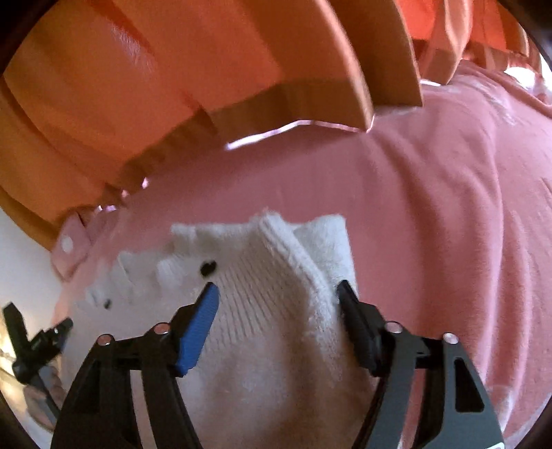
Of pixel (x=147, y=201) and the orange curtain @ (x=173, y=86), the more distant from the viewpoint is pixel (x=147, y=201).
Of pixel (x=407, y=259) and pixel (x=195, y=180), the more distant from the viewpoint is pixel (x=195, y=180).
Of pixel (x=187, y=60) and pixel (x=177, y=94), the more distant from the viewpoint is pixel (x=177, y=94).
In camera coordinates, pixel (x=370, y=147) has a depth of 7.8 inches.
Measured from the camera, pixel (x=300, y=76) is 8.0 inches away.
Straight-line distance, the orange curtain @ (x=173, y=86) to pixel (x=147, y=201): 8.4 inches.
